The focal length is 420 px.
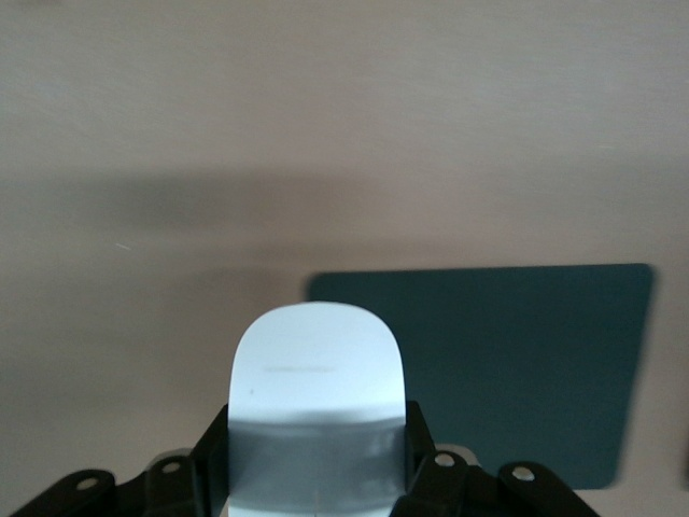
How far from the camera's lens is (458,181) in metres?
0.225

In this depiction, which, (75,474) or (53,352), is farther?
(53,352)

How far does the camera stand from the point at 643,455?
0.276 m

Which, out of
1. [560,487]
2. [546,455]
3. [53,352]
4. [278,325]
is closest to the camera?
[560,487]

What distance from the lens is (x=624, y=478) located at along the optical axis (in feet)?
0.924

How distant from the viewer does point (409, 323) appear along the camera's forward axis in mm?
248

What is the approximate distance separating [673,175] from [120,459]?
37.8cm

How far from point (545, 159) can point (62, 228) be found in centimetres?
26.8

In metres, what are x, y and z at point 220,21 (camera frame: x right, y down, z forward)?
(-0.062, -0.118, 0.202)

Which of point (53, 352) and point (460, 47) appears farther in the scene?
point (53, 352)

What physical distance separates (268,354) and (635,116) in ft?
0.719

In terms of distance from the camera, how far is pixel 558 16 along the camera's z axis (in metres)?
0.202

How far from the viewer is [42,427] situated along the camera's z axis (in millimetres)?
270

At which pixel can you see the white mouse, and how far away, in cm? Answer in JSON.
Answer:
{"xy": [318, 389], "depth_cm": 13.9}

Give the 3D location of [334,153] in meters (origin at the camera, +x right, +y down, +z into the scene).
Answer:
(-0.007, -0.058, 0.221)

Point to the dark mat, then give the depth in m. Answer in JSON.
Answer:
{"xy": [517, 360], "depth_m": 0.255}

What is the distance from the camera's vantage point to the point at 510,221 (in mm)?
231

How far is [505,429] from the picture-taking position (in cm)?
26.9

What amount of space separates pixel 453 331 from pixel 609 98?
14.9 cm
